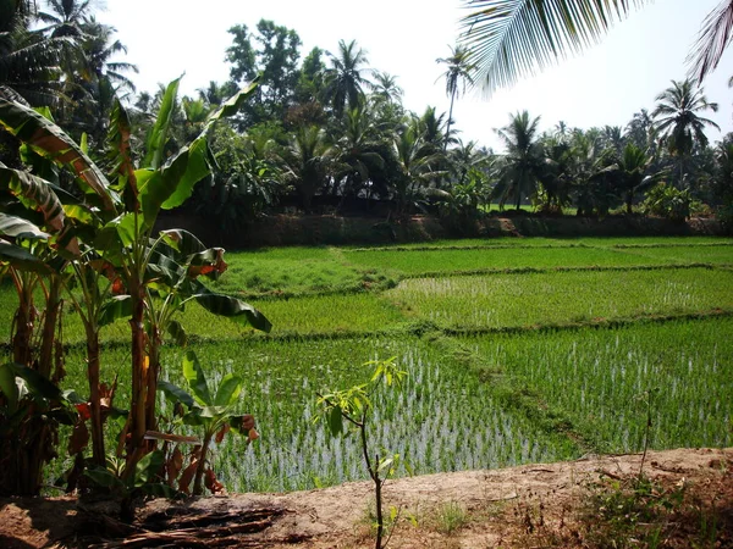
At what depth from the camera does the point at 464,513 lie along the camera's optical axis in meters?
2.75

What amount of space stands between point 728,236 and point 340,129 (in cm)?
1539

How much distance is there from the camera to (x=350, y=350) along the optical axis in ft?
24.1

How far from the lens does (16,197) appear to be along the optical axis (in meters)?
2.98

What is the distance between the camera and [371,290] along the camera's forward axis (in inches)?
433

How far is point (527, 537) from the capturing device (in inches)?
96.8

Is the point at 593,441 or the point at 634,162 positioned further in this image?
the point at 634,162

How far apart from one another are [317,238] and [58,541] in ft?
51.4

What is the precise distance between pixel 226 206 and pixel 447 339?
979 centimetres

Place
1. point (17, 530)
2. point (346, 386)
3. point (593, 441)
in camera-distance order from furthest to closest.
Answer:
1. point (346, 386)
2. point (593, 441)
3. point (17, 530)

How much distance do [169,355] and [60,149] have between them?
4.67 meters

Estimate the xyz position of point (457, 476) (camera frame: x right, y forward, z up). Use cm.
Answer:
(54, 344, -120)

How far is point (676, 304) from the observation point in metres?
10.2

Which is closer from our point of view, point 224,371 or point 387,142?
point 224,371

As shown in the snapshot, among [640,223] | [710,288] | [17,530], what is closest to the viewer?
[17,530]

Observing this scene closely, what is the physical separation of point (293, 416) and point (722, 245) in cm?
1891

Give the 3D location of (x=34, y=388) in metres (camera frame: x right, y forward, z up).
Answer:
(-1.53, 2.67, -0.53)

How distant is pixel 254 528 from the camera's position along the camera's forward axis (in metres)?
2.55

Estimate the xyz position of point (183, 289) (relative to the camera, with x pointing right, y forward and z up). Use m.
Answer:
(-1.03, 3.26, -0.09)

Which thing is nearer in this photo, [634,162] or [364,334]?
[364,334]

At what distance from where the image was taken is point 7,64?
11.2 m

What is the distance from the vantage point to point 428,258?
50.5ft

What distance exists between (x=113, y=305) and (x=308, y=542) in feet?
5.91
